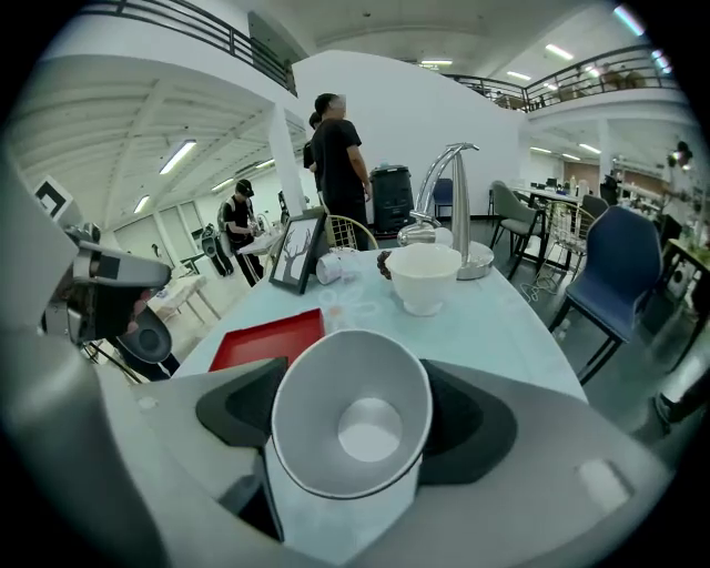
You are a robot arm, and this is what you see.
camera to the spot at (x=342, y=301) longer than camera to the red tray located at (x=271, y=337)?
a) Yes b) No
a)
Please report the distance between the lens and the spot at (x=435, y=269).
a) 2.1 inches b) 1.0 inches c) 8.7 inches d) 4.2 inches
c)
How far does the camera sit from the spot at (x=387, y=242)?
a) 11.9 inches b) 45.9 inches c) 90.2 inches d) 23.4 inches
c)
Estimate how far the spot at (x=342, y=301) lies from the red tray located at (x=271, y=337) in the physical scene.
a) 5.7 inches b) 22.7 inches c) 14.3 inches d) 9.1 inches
a)
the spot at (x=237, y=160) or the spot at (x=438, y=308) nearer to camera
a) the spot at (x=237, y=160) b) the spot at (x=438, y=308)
b)
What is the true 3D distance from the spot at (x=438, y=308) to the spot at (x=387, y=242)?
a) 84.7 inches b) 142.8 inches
a)
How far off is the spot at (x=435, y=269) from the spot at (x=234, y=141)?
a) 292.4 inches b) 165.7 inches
b)
